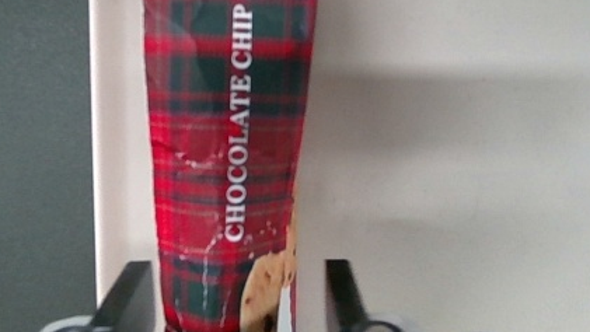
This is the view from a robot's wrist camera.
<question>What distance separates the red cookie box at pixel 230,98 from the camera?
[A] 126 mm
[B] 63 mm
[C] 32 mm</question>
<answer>[A] 126 mm</answer>
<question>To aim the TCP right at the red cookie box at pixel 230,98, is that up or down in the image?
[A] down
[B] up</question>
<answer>[B] up</answer>
